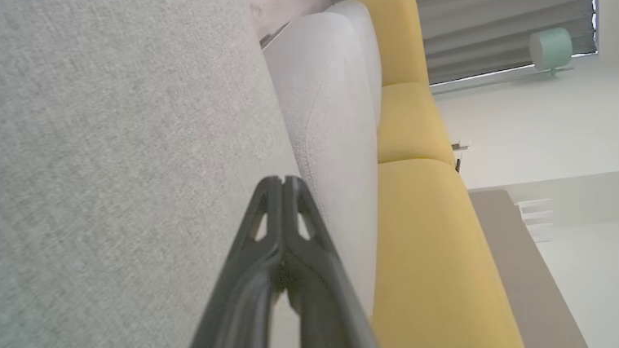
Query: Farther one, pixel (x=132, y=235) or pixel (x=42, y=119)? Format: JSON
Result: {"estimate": "pixel (x=132, y=235)"}
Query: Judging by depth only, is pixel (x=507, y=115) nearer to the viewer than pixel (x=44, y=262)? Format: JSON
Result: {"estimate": false}
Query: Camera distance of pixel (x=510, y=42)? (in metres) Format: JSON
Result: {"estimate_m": 3.45}
